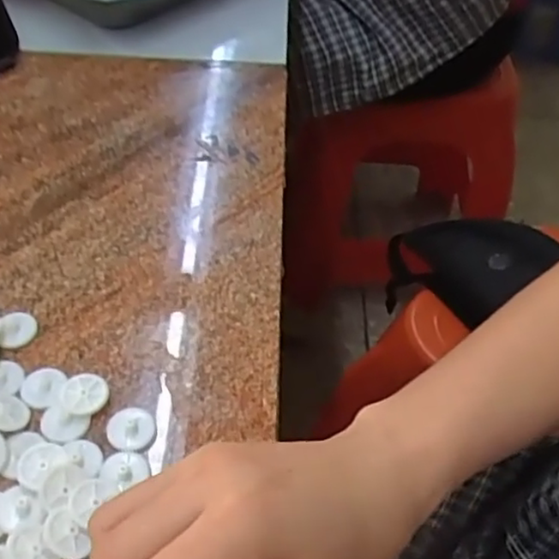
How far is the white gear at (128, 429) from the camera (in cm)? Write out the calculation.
Edge pixels: (106, 429), (155, 429)
Actual size ≈ 2.3 cm
Size in the image = 155 - 106 = 49 px
Focal length ≈ 640 px
Depth = focal length * actual size / size in the image = 640 * 2.3 / 49 = 30.0 cm
